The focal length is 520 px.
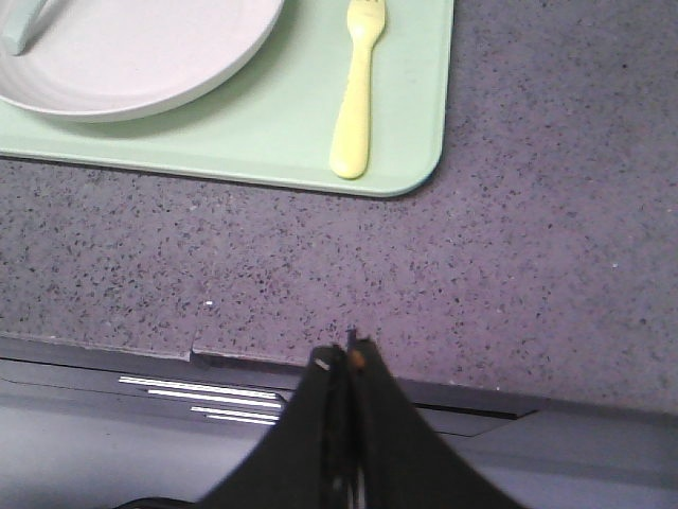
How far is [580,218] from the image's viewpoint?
0.967 ft

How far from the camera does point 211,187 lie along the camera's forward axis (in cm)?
31.5

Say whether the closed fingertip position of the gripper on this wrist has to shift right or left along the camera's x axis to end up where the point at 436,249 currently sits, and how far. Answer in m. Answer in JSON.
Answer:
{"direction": "right", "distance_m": 0.054}

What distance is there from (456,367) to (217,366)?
0.130 metres

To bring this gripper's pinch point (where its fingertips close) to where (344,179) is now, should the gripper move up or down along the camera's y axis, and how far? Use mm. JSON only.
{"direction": "up", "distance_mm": 69}

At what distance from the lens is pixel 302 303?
282 mm

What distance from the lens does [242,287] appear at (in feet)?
0.942

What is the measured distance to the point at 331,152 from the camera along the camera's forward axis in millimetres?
315

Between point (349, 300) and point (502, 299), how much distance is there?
8.1cm

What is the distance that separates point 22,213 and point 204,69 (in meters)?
0.144

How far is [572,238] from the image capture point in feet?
0.952

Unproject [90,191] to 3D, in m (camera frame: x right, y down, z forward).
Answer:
(-0.148, -0.031, 0.317)

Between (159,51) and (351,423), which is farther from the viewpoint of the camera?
(159,51)

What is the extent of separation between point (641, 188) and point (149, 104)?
285 millimetres

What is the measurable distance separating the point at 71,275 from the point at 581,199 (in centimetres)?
29.1

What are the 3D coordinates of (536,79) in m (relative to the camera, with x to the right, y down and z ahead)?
(0.128, -0.104, 0.336)

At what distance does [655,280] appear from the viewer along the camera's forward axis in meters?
0.278

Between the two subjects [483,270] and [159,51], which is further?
[159,51]

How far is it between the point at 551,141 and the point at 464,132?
0.169 feet

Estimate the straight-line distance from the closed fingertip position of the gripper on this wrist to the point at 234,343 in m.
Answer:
0.169

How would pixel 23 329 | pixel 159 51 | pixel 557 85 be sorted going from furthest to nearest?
1. pixel 159 51
2. pixel 557 85
3. pixel 23 329

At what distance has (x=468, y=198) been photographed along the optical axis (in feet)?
0.994

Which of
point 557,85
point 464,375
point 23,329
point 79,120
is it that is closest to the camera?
point 464,375

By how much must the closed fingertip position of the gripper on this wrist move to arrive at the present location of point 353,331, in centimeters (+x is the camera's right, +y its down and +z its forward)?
(0.6, 1.3, 14.7)

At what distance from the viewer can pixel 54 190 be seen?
318 mm

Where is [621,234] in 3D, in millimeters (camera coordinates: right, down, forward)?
(157, -4, 289)

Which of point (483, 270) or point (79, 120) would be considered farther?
point (79, 120)
